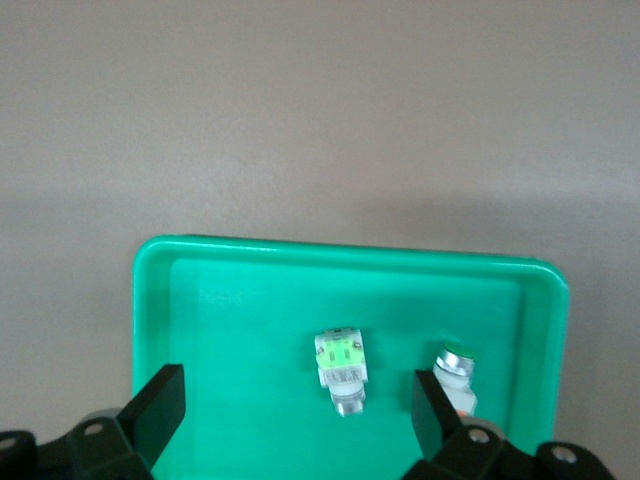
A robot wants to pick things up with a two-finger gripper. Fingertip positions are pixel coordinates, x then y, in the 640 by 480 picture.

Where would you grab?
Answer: [[308, 369], [378, 361]]

